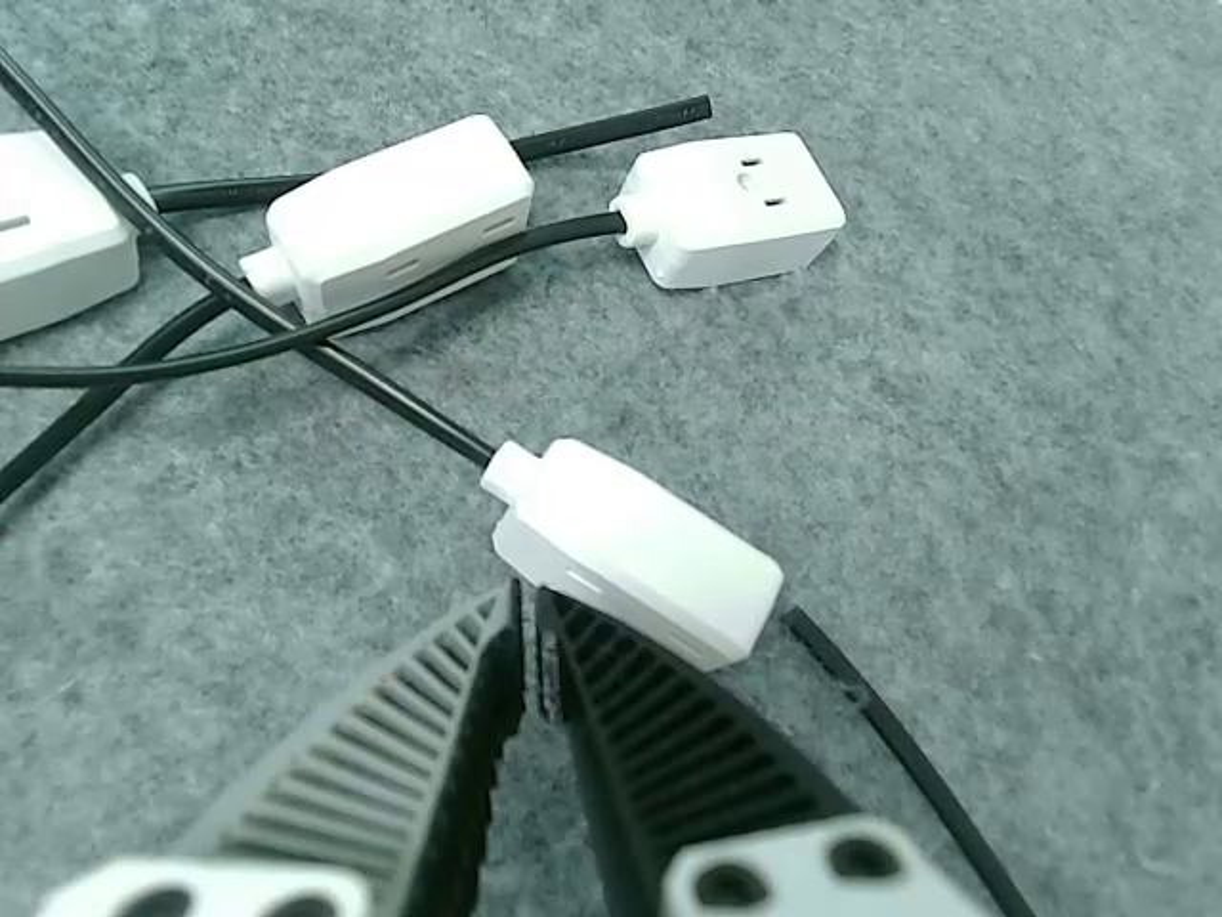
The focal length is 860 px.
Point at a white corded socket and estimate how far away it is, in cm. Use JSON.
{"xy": [388, 218], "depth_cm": 16.3}
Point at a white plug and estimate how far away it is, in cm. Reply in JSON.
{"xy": [732, 209], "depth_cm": 19.7}
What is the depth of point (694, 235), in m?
0.192
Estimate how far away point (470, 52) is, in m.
0.219
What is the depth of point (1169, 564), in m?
0.230
